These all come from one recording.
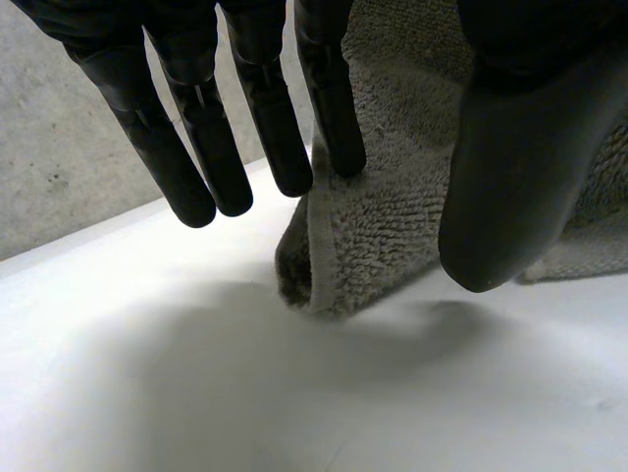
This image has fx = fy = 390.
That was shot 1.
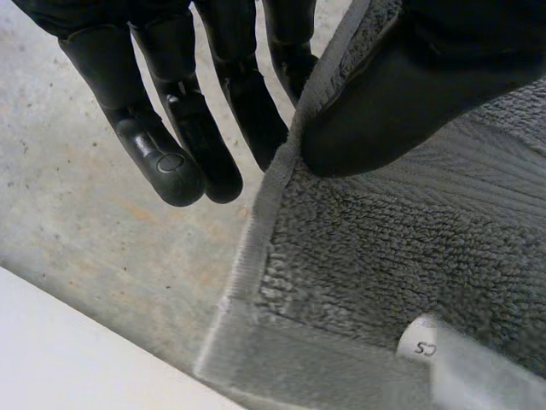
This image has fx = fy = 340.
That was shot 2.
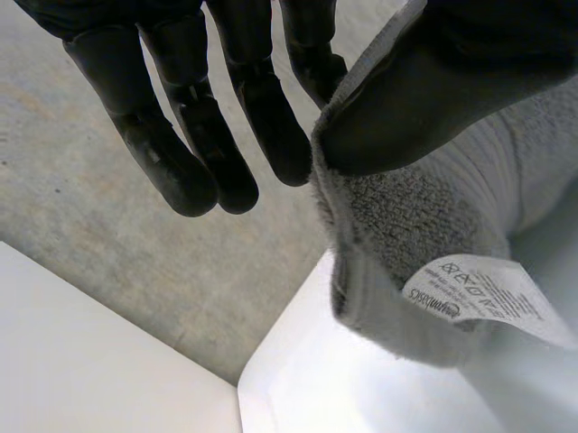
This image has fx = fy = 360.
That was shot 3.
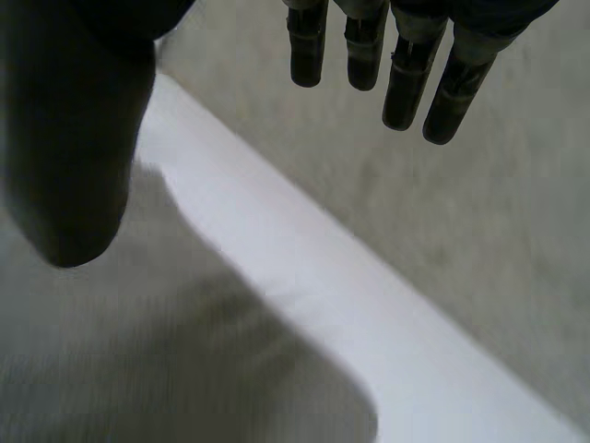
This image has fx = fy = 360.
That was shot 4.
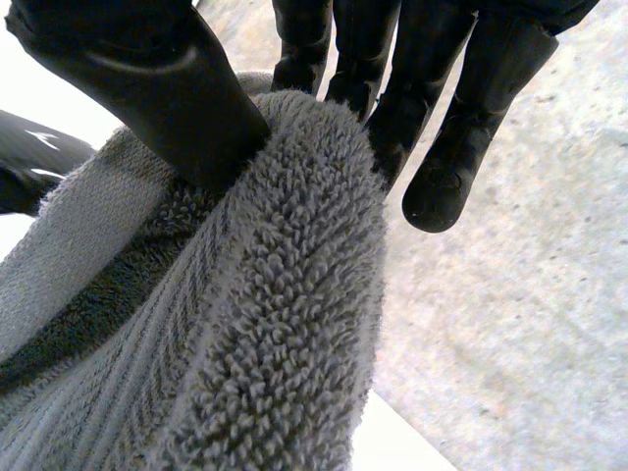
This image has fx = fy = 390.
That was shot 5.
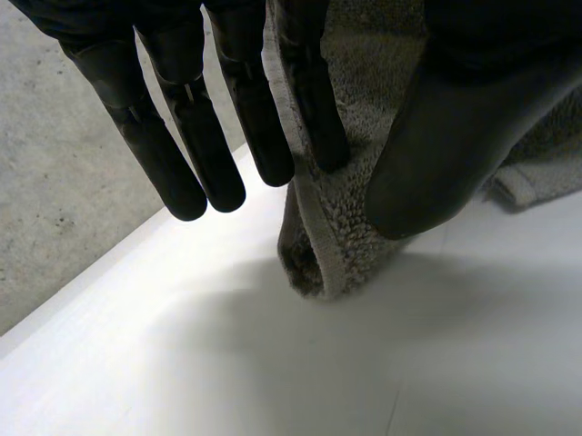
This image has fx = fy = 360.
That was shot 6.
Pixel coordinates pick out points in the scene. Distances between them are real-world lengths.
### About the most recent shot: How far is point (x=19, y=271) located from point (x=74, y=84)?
302 mm

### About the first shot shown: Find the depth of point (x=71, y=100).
524 mm

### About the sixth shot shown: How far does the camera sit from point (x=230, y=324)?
202 mm

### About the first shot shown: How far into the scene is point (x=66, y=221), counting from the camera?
519 mm

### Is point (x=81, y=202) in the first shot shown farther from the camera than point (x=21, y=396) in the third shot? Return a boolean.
True

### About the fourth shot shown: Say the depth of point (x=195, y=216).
456 mm

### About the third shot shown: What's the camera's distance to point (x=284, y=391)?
507 mm

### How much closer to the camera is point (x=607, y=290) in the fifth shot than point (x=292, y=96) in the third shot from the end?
142 mm

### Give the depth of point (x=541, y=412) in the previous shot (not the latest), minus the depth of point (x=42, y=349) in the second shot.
78 mm

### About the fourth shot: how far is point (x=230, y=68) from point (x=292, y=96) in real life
171 mm

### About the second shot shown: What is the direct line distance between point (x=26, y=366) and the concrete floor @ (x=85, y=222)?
268 mm

